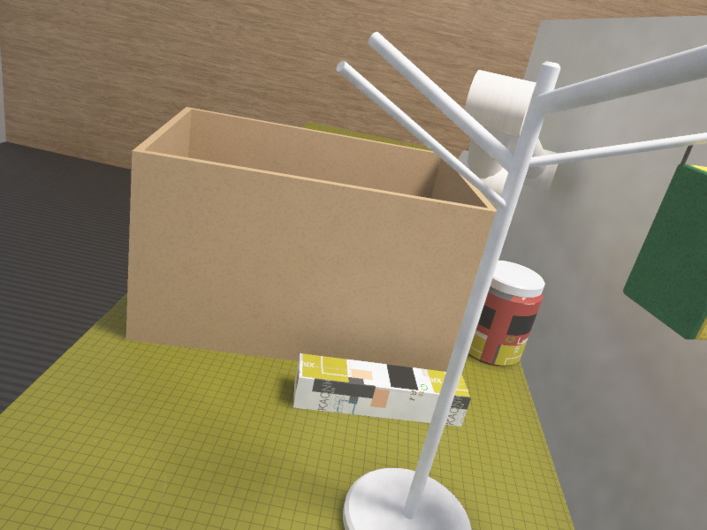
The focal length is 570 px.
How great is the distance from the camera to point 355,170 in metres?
0.834

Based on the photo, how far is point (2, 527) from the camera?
409mm

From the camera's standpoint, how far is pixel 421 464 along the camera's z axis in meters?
0.447

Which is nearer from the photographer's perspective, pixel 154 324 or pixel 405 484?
pixel 405 484

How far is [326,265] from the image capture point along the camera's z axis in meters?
0.619

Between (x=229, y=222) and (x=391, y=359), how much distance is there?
0.251 m

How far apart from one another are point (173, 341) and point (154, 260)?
0.337ft

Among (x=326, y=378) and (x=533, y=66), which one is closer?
(x=326, y=378)

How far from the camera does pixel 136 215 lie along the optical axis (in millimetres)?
581

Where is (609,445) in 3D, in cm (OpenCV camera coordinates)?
(37.4, 26.4, 82.6)

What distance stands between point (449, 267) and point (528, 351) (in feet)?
2.372

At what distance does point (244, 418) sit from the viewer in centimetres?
56.2

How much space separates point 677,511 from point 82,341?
697mm

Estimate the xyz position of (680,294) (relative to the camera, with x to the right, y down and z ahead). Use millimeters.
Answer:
(199, 18, 344)

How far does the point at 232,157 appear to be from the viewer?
0.814 meters

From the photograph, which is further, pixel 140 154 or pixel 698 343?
pixel 698 343

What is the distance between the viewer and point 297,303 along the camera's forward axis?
636 millimetres
